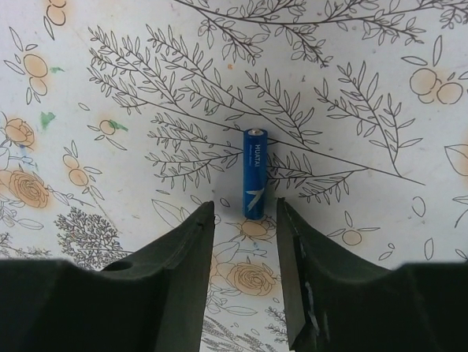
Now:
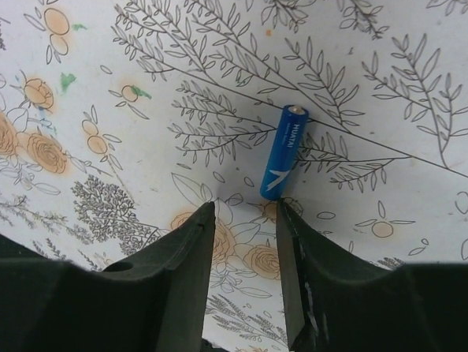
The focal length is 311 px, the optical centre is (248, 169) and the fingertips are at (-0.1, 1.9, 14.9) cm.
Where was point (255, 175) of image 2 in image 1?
[230, 196]
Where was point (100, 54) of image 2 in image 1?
[78, 92]
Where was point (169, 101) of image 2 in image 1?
[144, 132]
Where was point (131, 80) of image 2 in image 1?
[108, 115]
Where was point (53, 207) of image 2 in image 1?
[37, 242]
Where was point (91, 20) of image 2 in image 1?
[67, 63]
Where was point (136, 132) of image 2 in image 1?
[115, 163]
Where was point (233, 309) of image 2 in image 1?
[221, 330]
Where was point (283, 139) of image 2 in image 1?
[249, 159]
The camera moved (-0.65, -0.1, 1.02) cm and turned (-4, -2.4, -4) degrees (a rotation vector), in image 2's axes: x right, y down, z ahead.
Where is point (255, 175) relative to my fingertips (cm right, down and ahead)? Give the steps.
In image 1: (230, 196)
Lens distortion: small
With the camera's turn undone = (230, 196) rotated by (4, 2.4, 4) degrees = (242, 173)
Parallax in x = 242 − 255 = -13 px
Pixels from centre = 242 − 248 = -6 px
Depth = (focal length × move right − pixels from centre × move ahead) / parallax = (311 × (-0.65) − (-6) × 1.02) / (-13) = (-202.15 − (-6.12)) / (-13) = -196.03 / (-13) = 15.1 cm
Right of the camera = (x − centre x) × depth / focal length = (255 − 248) × 15.1 / 311 = 0.3 cm
Down from the camera = (y − centre y) × depth / focal length = (175 − 169) × 15.1 / 311 = 0.3 cm
From the fingertips = (right, down, depth) − fingertips = (0.3, 0.3, 15.1) − (-0.1, 1.9, 14.9) = (0.4, -1.6, 0.2) cm
Between the fingers? maybe
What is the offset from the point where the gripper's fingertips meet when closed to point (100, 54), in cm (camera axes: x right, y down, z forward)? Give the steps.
In image 1: (78, 92)
Lens distortion: small
With the camera's turn undone = (78, 92) rotated by (4, 2.4, 4) degrees = (98, 59)
Parallax in y = 59 − 54 = 5 px, too small to triangulate
Depth by eye ≈ 13.7 cm
Right of the camera = (x − centre x) × depth / focal length = (100 − 248) × 13.7 / 311 = -6.5 cm
Down from the camera = (y − centre y) × depth / focal length = (54 − 169) × 13.7 / 311 = -5.1 cm
From the fingertips = (right, down, depth) − fingertips = (-6.5, -5.1, 13.7) − (-0.1, 1.9, 14.9) = (-6.4, -7.0, -1.2) cm
Between the fingers? no
